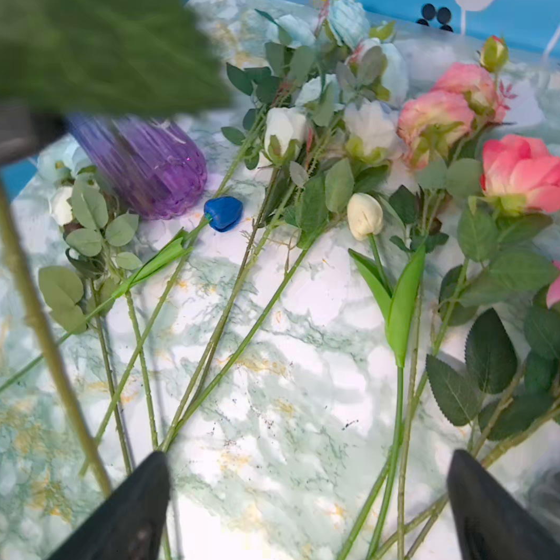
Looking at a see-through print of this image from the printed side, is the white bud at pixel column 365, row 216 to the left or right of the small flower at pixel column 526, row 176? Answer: Left.
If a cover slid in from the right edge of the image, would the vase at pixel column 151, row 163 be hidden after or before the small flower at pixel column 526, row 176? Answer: After.
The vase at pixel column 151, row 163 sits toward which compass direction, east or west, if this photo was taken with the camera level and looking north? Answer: West.
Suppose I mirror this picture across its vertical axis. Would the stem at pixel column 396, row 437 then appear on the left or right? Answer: Left.
